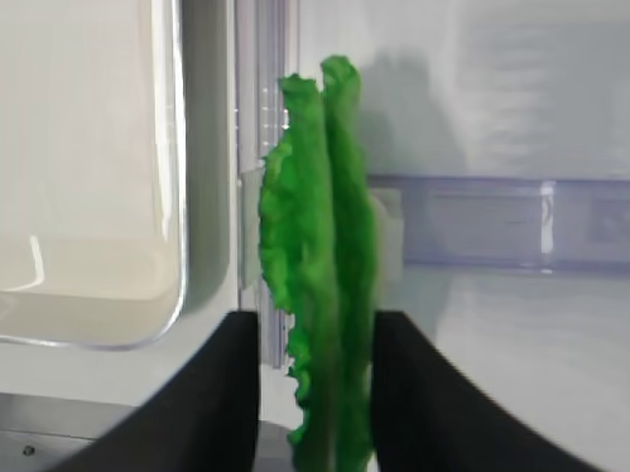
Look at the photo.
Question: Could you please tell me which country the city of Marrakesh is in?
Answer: Morocco

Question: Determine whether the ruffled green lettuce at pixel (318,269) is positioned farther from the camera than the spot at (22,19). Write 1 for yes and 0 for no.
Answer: 0

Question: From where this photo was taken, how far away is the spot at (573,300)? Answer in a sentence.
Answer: The spot at (573,300) sits about 222 millimeters away.

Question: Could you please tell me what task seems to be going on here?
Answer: Picking up or placing a green leafy item

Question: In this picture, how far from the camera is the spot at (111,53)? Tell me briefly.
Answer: 228 millimeters, roughly.

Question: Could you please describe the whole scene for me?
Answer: A long, frilly green item that looks like lettuce is in the middle of the view, with two dark gripper fingers reaching up from the bottom edge. Behind it are pale surfaces and clear, plastic-looking strips or edges. On the left there is part of a cream-coloured tray or container with rounded corners.

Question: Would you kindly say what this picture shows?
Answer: A bright green, ruffled, lettuce-like item is seen between two dark, blurry gripper fingers, above a pale surface with clear plastic-looking pieces and a pale tray.

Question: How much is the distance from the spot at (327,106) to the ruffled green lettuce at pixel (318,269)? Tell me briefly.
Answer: Around 49 millimeters.

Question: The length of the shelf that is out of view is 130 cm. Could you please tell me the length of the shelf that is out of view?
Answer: 130 cm

